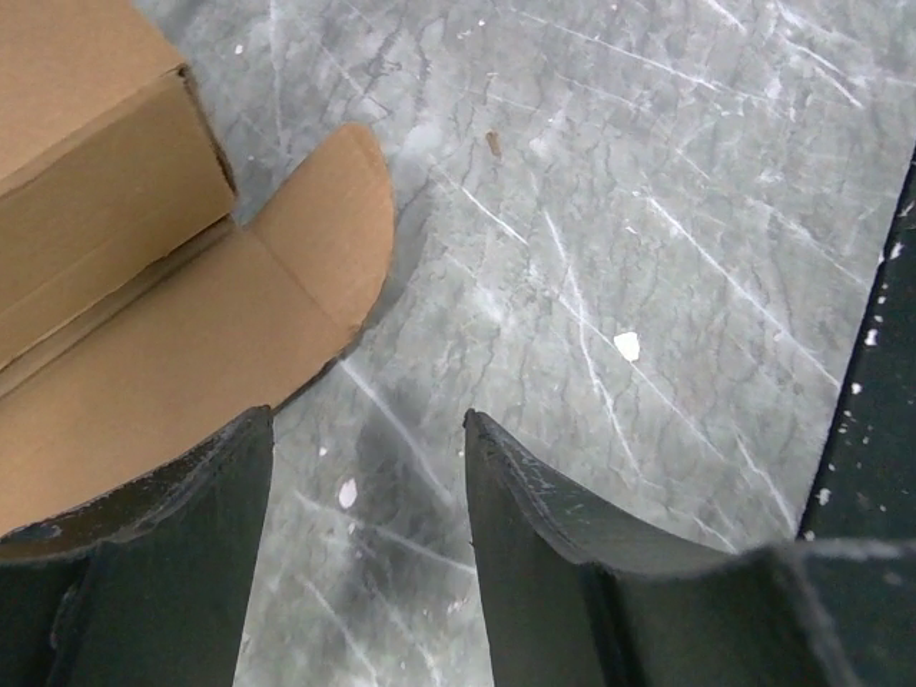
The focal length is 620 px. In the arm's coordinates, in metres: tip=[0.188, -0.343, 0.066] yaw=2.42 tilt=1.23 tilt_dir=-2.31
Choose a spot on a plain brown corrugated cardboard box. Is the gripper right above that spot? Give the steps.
Plain brown corrugated cardboard box: at (9, 171)
Going straight down, the gripper lands at: (365, 454)
Offset right in the image ≈ -0.085 m
Offset up in the image ≈ 0.051 m
Image right, in the arm's axes = (cos(yaw), sin(yaw)) = (cos(2.42), sin(2.42)) = (-0.751, 0.661)
Image up, in the arm's axes = (-sin(yaw), cos(yaw)) = (-0.661, -0.751)
Move = offset right × image right + offset up × image up = -0.085 × (-0.751, 0.661) + 0.051 × (-0.661, -0.751) = (0.030, -0.094) m
Target = tip + move = (0.188, -0.343) + (0.030, -0.094) = (0.218, -0.437) m
Length of the move = √(0.030² + (-0.094)²) = 0.099 m
Lined up (within 0.02 m)? 0.099 ≥ 0.02, so no
